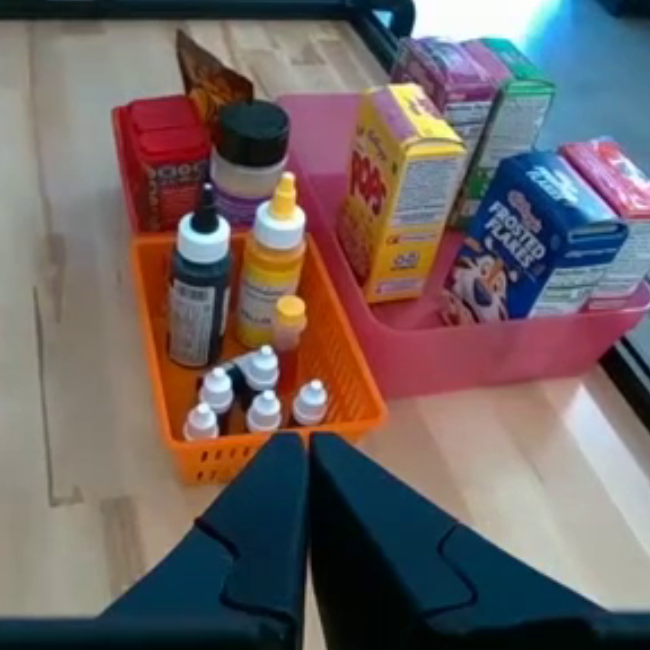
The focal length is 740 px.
**Is the breadth of the jar smaller than 10 cm?
1: No 2: Yes**
2

**In this picture, how far from the camera is the jar?
1: 24.3 cm 2: 13.6 cm 3: 77.1 cm 4: 43.3 cm**
4

**How much is the width of the blue carton @ column 542, row 233?
1: 1.9 cm 2: 3.9 cm 3: 17.2 cm 4: 8.2 cm**
4

**How far is the blue carton @ column 542, row 233 located from the red carton @ column 648, row 211?
1: 5.9 cm 2: 2.7 cm**
1

**Depth reading at the red carton @ column 648, row 211?
1: 39.4 cm 2: 11.1 cm 3: 25.8 cm 4: 17.0 cm**
1

**Depth estimate for the pink tray @ column 427, row 357, please.
1: 89.0 cm 2: 42.1 cm**
2

